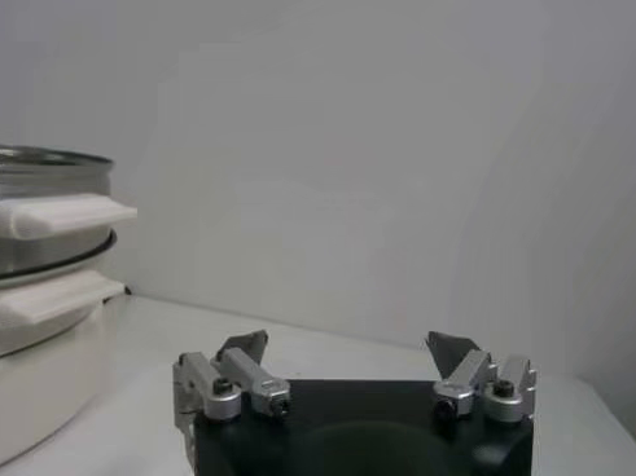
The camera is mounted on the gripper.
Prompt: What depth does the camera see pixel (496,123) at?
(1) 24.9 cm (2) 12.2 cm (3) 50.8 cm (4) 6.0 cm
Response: (3) 50.8 cm

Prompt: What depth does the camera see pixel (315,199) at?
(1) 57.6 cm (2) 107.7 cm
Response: (1) 57.6 cm

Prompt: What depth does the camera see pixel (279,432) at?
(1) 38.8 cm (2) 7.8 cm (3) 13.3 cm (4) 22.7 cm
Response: (3) 13.3 cm

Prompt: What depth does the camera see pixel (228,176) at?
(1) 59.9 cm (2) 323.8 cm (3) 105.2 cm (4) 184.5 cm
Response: (1) 59.9 cm

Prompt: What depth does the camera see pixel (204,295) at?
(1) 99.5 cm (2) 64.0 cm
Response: (2) 64.0 cm

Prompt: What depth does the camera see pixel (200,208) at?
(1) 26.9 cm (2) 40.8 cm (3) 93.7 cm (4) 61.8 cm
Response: (4) 61.8 cm

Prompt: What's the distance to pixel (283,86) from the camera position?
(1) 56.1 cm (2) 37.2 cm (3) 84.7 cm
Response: (1) 56.1 cm

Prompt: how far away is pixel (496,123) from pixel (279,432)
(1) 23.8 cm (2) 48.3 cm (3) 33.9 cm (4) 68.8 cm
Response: (2) 48.3 cm

